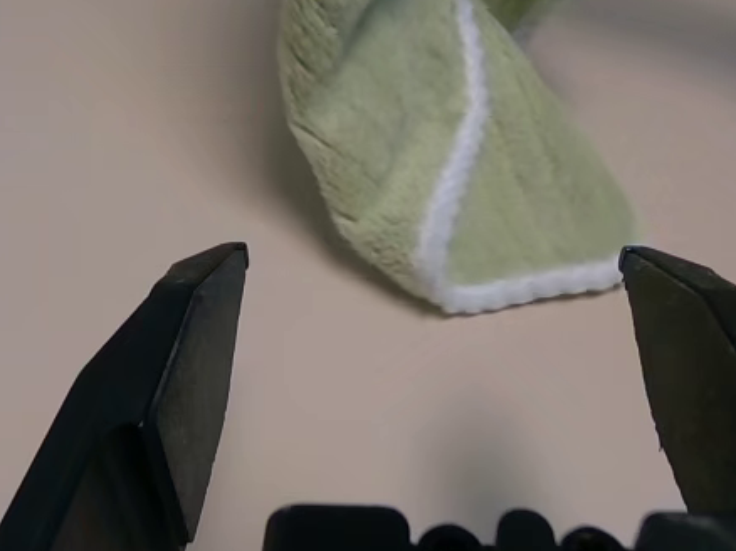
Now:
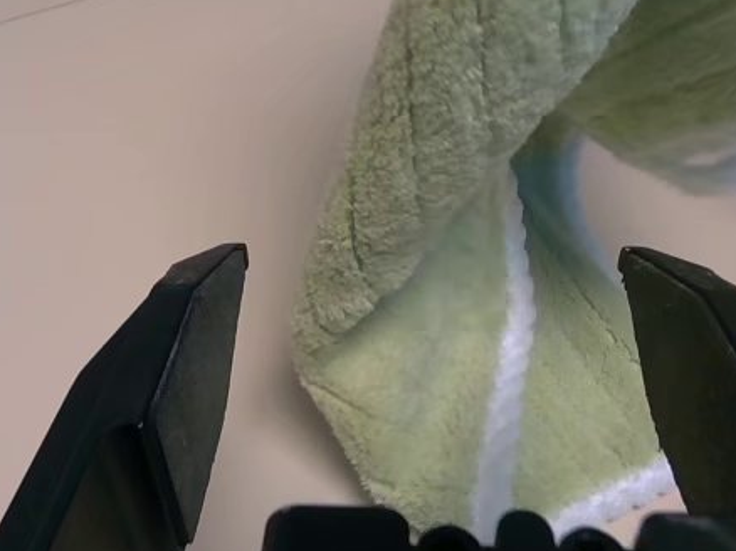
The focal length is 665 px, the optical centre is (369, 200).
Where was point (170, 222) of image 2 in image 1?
[92, 104]
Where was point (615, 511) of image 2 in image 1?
[519, 278]
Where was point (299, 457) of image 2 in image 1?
hidden
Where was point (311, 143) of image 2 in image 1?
[221, 38]
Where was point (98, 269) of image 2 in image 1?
[26, 143]
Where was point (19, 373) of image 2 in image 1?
out of view
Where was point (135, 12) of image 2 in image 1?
out of view
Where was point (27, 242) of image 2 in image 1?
out of view
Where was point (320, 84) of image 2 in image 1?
out of view
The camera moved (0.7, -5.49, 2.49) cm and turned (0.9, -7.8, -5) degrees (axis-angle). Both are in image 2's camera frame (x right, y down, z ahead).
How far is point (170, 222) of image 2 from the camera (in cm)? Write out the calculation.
In image 1: (92, 104)
Lens distortion: small
With the camera's turn undone = (92, 104) rotated by (-0.9, 7.8, 5) degrees = (202, 100)
Parallax in y = 100 - 222 = -122 px
Pixels from centre = 100 - 200 = -100 px
Depth = (focal length · move down - pixels from centre · move ahead) / parallax = (665 · (-5.49) - (-100) · 2.49) / (-122) = (-3650.85 - (-249)) / (-122) = -3401.85 / (-122) = 27.9 cm
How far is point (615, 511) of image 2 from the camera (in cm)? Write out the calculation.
In image 1: (519, 278)
Lens distortion: small
With the camera's turn undone = (519, 278) rotated by (-0.9, 7.8, 5) degrees = (610, 309)
Parallax in y = 309 - 511 = -202 px
Pixels from centre = 309 - 200 = 109 px
Depth = (focal length · move down - pixels from centre · move ahead) / parallax = (665 · (-5.49) - 109 · 2.49) / (-202) = (-3650.85 - 271.41) / (-202) = -3922.26 / (-202) = 19.4 cm
